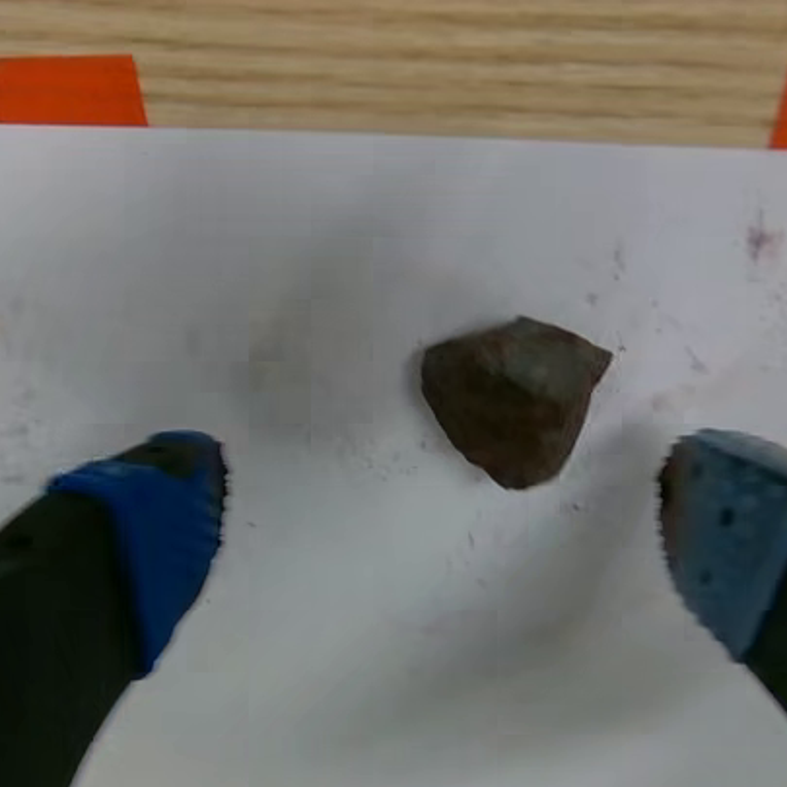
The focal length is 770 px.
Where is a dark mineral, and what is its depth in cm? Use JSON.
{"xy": [513, 401], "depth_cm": 10.1}
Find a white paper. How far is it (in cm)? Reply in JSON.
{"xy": [337, 768], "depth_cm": 16.8}
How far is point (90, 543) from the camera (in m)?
0.092
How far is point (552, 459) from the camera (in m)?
0.108
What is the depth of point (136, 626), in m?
0.103
